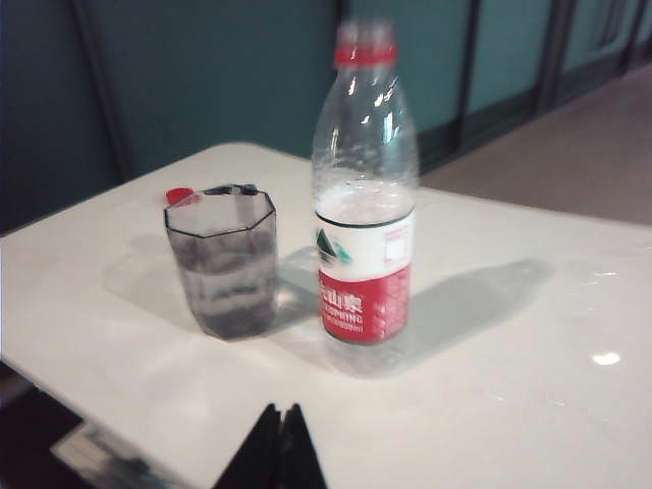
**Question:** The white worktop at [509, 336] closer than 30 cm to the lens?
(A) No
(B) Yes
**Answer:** (A) No

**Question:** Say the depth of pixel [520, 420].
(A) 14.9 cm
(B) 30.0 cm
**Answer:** (B) 30.0 cm

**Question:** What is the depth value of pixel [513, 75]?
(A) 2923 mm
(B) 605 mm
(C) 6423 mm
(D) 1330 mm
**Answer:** (A) 2923 mm

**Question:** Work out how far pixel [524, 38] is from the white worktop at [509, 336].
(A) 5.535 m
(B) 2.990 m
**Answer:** (B) 2.990 m

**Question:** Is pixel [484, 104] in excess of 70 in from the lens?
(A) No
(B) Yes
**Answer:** (B) Yes

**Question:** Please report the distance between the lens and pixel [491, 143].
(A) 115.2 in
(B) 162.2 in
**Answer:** (A) 115.2 in

